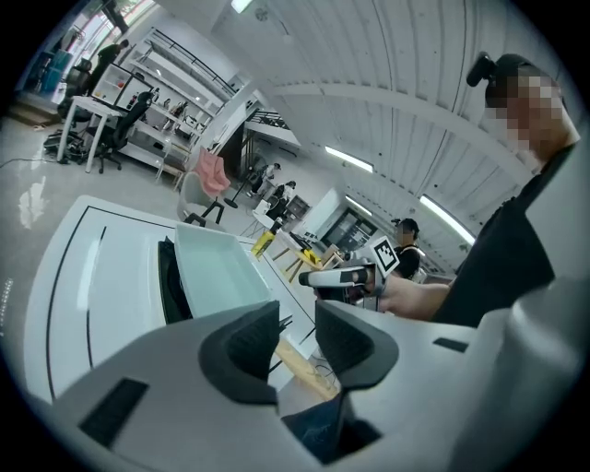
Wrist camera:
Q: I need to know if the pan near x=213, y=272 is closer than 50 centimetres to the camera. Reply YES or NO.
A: YES
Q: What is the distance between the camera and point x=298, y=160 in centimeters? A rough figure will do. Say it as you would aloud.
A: four hundred eighty centimetres
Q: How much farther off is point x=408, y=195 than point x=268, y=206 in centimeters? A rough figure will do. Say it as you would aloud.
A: eighty-eight centimetres
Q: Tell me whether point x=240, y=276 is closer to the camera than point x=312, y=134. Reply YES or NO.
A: YES
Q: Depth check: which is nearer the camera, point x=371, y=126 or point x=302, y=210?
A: point x=371, y=126
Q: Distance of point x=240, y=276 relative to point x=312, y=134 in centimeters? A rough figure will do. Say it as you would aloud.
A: four hundred twenty-one centimetres
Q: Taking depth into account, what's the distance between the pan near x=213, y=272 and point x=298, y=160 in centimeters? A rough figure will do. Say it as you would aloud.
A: five hundred thirty-seven centimetres
